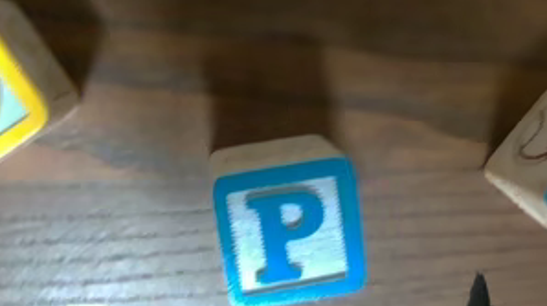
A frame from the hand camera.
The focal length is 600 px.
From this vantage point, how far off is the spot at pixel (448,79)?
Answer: roughly 6.0 inches
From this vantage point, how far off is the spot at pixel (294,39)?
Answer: roughly 5.8 inches
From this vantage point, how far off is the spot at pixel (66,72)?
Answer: roughly 5.6 inches
